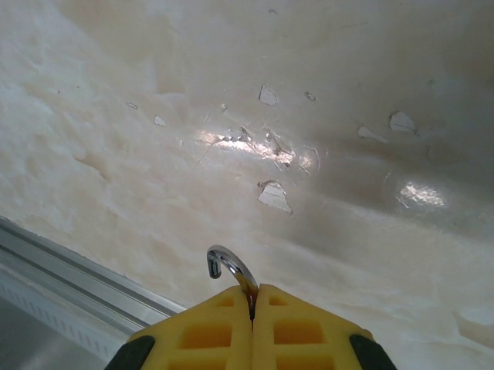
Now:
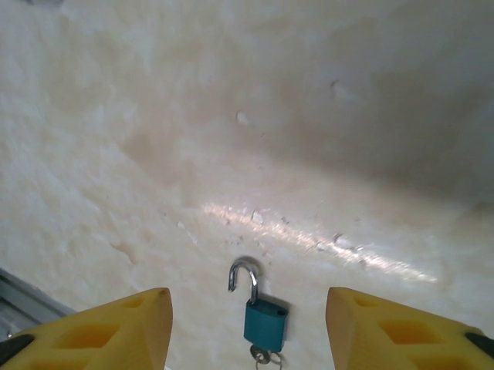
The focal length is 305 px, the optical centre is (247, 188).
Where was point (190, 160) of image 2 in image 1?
[162, 15]
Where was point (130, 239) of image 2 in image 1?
[97, 148]
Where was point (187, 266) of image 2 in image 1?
[173, 177]
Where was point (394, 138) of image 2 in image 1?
out of view
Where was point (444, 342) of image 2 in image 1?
on the gripper
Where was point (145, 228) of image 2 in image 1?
[113, 131]
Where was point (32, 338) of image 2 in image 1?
on the gripper
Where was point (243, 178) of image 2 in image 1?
[244, 33]
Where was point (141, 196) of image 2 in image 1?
[101, 84]
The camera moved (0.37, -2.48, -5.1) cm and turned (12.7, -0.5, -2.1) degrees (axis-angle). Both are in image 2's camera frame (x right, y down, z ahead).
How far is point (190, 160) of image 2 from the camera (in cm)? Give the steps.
Same point in image 1: (162, 15)
Lens distortion: small
Without the rotation = (162, 15) rotated by (-12.7, 0.5, 2.1) degrees = (177, 93)
Parallax in y = 93 - 160 = -67 px
Pixels from centre = 93 - 188 = -95 px
Depth = (focal length * move down - pixels from centre * move ahead) / parallax = (305 * (-2.48) - (-95) * (-5.1)) / (-67) = (-756.4 - 484.5) / (-67) = -1240.9 / (-67) = 18.5 cm
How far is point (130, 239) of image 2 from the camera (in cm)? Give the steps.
Same point in image 1: (97, 148)
Lens distortion: small
Without the rotation = (97, 148) rotated by (-12.7, 0.5, 2.1) degrees = (102, 211)
Parallax in x = 102 - 130 = -28 px
Pixels from centre = 102 - 247 = -145 px
Depth = (focal length * move right - pixels from centre * move ahead) / parallax = (305 * 0.37 - (-145) * (-5.1)) / (-28) = (112.85 - 739.5) / (-28) = -626.65 / (-28) = 22.4 cm
